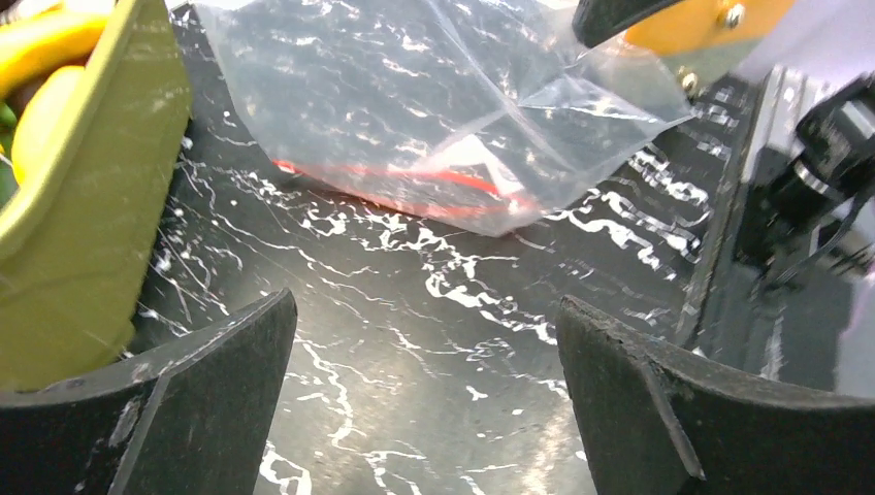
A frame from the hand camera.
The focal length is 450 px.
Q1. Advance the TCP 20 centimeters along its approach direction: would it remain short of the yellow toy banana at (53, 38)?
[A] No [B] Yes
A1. [B] Yes

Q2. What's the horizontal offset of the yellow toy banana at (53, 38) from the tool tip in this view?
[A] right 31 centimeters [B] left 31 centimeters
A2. [B] left 31 centimeters

